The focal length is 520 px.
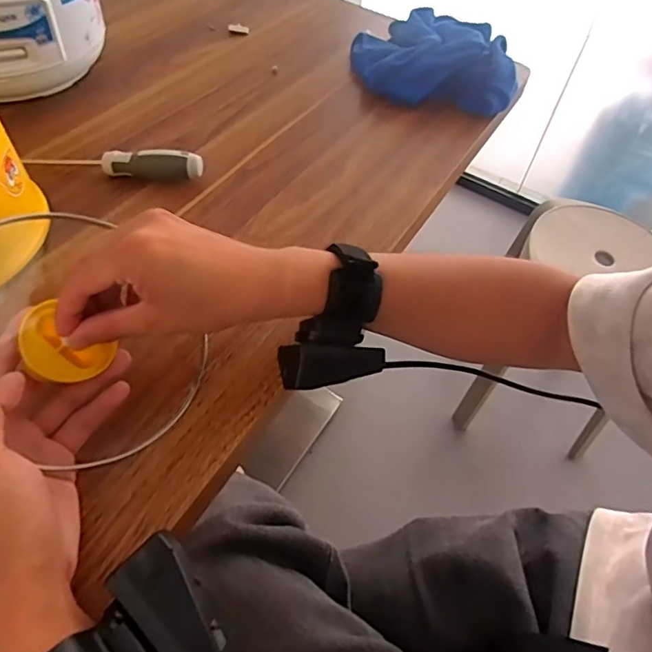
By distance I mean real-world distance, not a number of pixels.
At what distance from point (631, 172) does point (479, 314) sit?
4.096 ft

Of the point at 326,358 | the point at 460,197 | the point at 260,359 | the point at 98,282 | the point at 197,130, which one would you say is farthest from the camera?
the point at 460,197

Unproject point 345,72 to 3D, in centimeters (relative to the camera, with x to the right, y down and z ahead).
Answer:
(2.5, -33.3, 64.2)

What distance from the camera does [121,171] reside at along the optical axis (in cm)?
47.3

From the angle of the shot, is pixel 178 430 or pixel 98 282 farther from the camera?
pixel 178 430

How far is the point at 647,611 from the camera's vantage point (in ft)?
1.230

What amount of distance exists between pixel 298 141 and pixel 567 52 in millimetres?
975

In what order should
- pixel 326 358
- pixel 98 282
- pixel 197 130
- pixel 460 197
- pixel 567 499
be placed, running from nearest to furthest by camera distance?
pixel 98 282 < pixel 326 358 < pixel 197 130 < pixel 567 499 < pixel 460 197

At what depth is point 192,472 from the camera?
0.340 m

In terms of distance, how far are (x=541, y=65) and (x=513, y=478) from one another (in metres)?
0.977

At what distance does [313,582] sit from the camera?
0.441 m

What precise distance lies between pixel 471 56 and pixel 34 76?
0.476 metres

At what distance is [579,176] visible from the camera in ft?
4.551

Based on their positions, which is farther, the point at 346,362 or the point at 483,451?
the point at 483,451

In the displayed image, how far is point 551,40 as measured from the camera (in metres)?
1.111

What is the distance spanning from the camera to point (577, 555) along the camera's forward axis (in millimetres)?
442

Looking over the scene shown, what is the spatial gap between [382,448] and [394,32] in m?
0.835

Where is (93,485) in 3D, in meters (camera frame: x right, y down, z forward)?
(-0.138, 0.092, 0.333)

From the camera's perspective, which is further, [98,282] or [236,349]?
[236,349]

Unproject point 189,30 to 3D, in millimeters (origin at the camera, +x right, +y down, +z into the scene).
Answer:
(-187, -404, 666)

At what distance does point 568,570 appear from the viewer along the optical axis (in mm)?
429

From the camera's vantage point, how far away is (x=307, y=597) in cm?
40.3

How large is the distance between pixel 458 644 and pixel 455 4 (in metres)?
1.203
